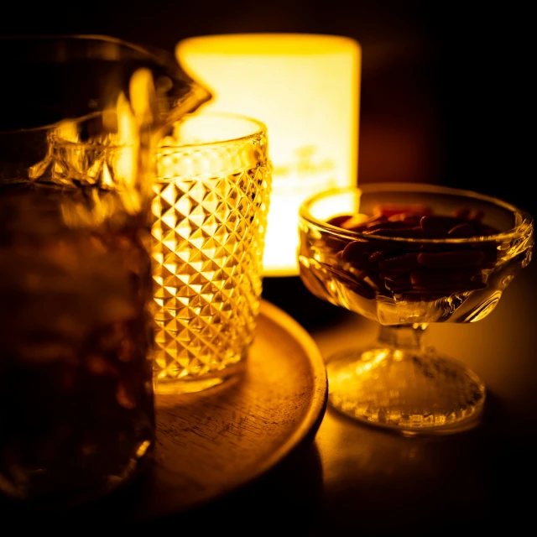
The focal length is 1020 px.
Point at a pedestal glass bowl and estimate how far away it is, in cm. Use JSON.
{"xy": [411, 294], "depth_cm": 38.6}
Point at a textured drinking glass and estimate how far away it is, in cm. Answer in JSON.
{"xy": [207, 248], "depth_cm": 38.4}
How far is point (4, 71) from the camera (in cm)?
44.8
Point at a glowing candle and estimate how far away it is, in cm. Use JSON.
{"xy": [289, 114], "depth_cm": 48.1}
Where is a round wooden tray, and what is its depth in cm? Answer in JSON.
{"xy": [238, 421], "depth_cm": 37.3}
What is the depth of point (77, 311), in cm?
30.2
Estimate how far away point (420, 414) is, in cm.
40.2
